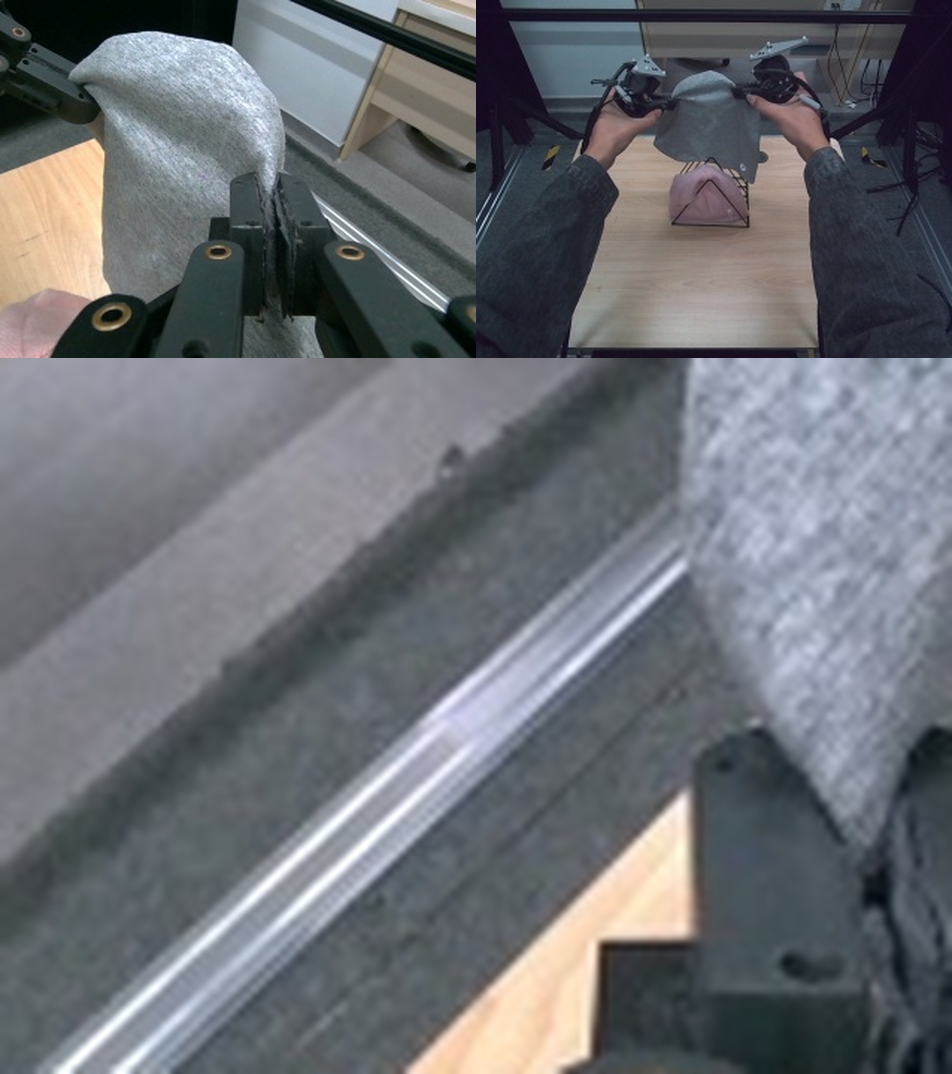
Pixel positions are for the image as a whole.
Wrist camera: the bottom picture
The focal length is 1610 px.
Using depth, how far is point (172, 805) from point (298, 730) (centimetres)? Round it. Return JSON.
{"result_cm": 12}
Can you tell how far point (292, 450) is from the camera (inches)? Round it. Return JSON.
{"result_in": 65}
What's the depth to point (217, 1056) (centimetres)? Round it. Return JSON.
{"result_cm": 122}
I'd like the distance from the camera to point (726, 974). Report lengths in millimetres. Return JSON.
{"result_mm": 80}
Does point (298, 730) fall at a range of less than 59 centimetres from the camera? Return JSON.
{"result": false}
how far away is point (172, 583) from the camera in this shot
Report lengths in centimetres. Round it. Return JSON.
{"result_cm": 158}
